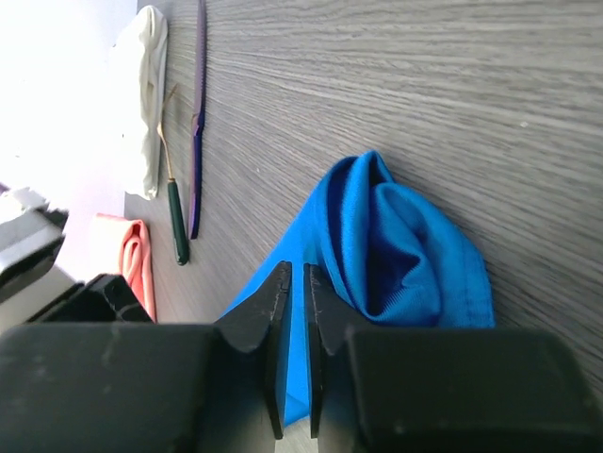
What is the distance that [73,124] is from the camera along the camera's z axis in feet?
2.19

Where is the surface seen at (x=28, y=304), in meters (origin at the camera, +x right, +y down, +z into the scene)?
(-0.165, 0.047, 0.219)

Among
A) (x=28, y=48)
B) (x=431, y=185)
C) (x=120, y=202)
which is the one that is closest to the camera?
(x=431, y=185)

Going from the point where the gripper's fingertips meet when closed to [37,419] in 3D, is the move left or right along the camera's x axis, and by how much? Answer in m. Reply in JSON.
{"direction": "left", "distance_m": 0.019}

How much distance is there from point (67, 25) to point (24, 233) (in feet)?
1.91

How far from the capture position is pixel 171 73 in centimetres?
40.5

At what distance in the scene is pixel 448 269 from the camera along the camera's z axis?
110 mm

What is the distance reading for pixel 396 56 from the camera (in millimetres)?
139

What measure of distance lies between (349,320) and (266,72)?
184mm

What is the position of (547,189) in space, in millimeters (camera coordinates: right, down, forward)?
(64, -10, 96)

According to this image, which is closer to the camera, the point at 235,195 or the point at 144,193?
the point at 235,195

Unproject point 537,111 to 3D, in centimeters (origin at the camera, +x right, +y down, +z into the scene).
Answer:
(6.3, -3.1, 9.8)

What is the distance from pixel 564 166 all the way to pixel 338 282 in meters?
0.07

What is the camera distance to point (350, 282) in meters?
0.12

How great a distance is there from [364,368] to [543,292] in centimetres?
8.5

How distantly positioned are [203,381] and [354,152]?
133 mm

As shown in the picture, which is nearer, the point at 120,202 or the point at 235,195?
the point at 235,195

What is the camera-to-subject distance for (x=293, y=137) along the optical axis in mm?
200

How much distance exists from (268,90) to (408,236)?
5.82 inches

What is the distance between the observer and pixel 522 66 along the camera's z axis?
3.97 inches

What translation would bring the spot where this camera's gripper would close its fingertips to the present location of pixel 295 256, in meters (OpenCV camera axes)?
(0.000, -0.005, 0.011)

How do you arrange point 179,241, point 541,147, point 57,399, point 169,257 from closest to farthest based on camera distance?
point 57,399 → point 541,147 → point 179,241 → point 169,257

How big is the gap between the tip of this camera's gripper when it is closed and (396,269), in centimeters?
4.6

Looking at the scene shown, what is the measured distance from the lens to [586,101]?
8.9 centimetres

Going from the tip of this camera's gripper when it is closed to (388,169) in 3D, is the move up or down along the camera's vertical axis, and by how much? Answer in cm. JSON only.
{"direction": "up", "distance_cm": 4.0}

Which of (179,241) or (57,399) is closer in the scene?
(57,399)

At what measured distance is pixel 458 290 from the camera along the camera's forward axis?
0.355ft
